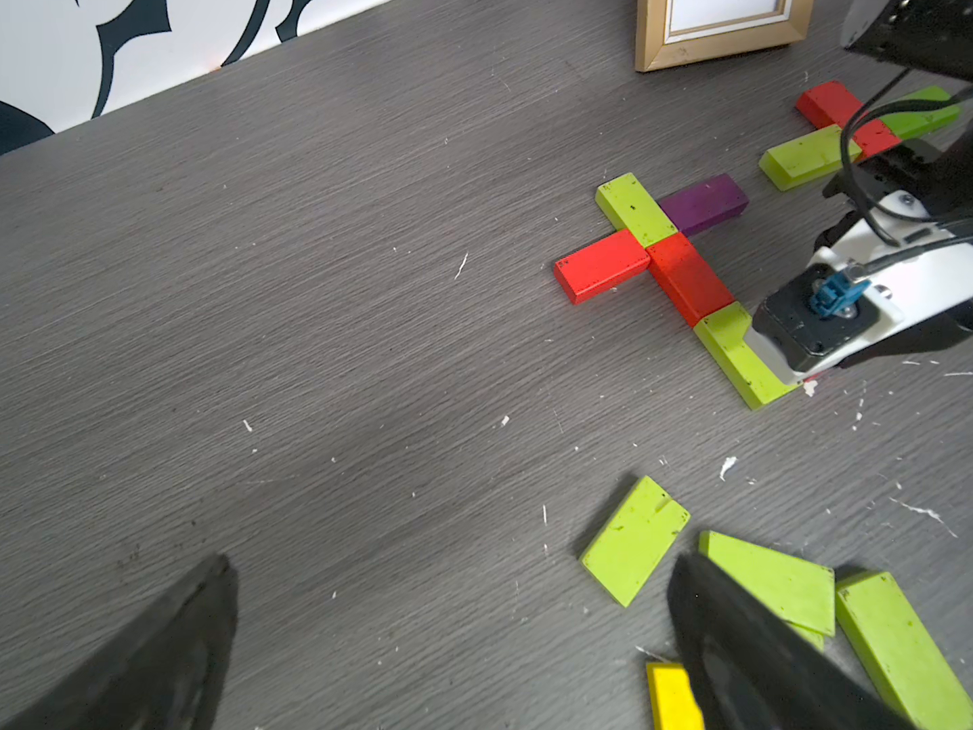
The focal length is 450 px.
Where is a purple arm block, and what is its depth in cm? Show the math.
Position in the image: (715, 199)
Endpoints: (671, 220), (740, 188)
Span in pixels = √((740 - 671)² + (220 - 188)²) = 76 px
Real span ≈ 5.6 cm
Distance from the camera = focal length × real span / span in pixels = 450 × 5.6 / 76 = 33.2 cm
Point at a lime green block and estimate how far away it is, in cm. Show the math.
Position in the image: (914, 679)
Endpoints: (870, 679), (932, 640)
Span in pixels = √((932 - 870)² + (679 - 640)²) = 73 px
Real span ≈ 3.3 cm
Distance from the camera = focal length × real span / span in pixels = 450 × 3.3 / 73 = 20.3 cm
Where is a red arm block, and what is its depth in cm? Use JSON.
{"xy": [828, 103], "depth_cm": 35.6}
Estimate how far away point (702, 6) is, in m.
0.38
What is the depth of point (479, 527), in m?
0.27
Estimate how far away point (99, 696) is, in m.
0.06
